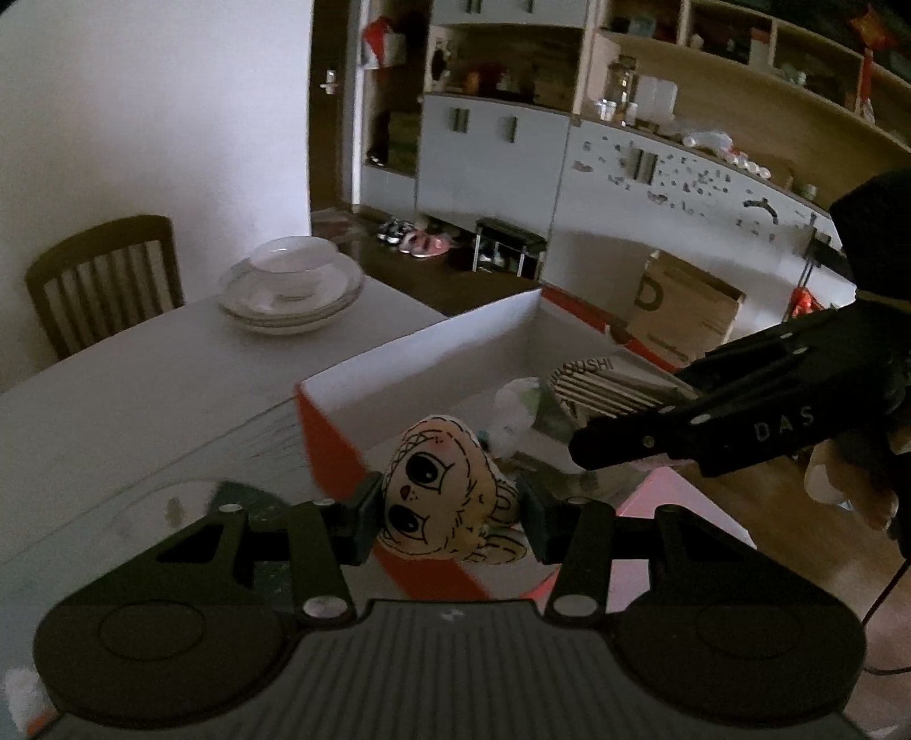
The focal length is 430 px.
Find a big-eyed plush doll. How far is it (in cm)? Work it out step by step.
Location: (450, 504)
Edges: (383, 484), (517, 493)
Size in the image = sqrt((517 - 383)**2 + (493 - 484)**2) = 134 px
True size ~ 4.3 cm
Distance = focal length * true size / size in the image = 430 * 4.3 / 134 = 13.8 cm
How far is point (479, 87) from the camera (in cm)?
212.2
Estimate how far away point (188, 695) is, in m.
0.035
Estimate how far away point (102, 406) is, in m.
0.380
